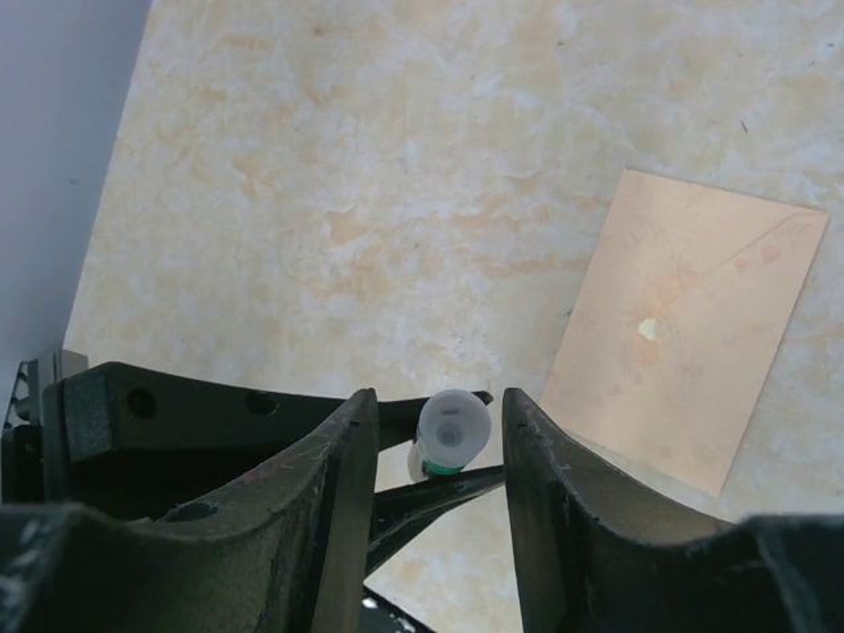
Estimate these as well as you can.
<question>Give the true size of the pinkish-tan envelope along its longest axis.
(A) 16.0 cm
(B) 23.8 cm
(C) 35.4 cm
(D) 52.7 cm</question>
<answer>A</answer>
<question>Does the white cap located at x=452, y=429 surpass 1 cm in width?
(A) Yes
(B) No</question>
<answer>A</answer>
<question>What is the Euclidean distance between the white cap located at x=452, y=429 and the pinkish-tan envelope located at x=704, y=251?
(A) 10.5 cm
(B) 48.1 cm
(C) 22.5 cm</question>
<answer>C</answer>
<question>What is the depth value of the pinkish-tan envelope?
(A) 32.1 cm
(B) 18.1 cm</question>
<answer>A</answer>
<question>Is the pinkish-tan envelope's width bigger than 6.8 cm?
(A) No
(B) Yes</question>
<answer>B</answer>
